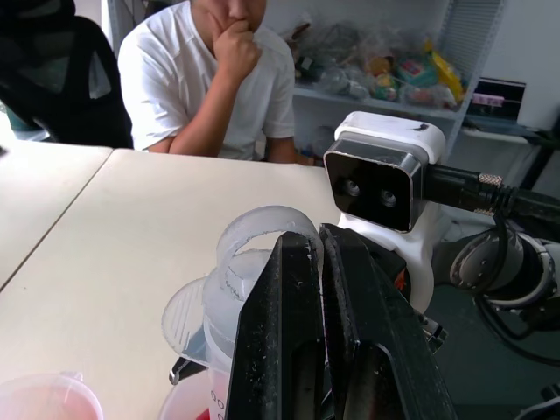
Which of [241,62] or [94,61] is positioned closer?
[241,62]

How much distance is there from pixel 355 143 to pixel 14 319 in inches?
12.90

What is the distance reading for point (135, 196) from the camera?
1.632 ft

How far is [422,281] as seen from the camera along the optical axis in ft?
0.597

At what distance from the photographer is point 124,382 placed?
262 millimetres

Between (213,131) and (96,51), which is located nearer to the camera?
(213,131)

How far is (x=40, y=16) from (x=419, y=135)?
1.285 metres

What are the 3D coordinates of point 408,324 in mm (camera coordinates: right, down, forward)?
(23, 21, 64)

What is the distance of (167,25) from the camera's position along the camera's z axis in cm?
75.2

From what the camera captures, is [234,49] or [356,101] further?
[356,101]

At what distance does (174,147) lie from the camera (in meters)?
0.763

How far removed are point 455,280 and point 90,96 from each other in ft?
4.158

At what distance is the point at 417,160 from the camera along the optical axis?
0.129 metres

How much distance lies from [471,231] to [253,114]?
0.755 metres

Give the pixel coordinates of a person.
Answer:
(210, 80)

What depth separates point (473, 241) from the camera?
23.0 cm

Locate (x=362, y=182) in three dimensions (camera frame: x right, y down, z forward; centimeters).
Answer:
(3.4, -1.3, 14.4)

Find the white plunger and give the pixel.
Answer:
(254,254)

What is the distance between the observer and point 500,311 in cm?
29.3
